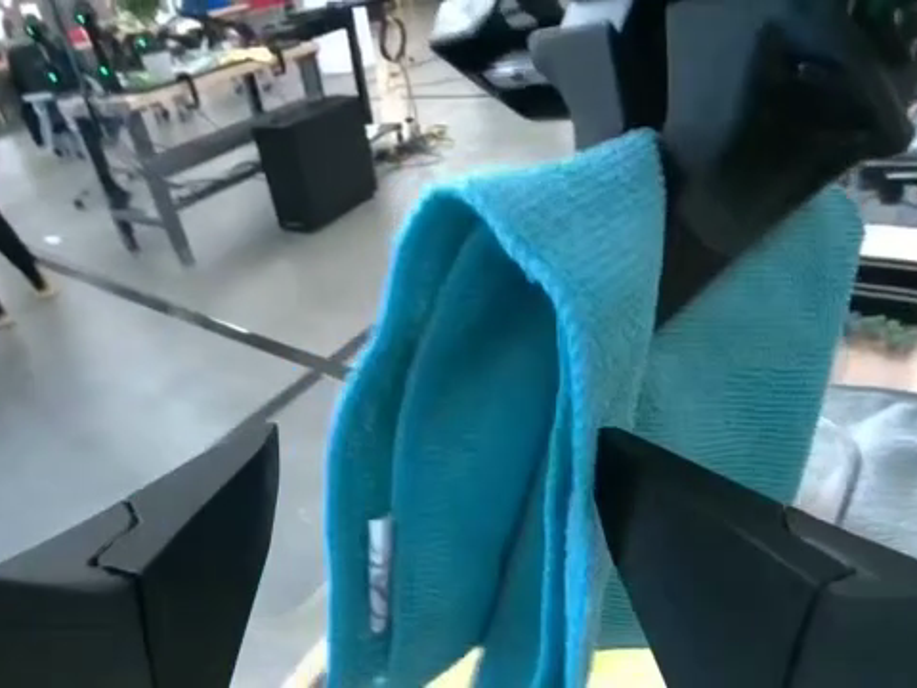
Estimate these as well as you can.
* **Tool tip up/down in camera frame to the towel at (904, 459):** down
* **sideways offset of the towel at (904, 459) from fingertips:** right 28.5 cm
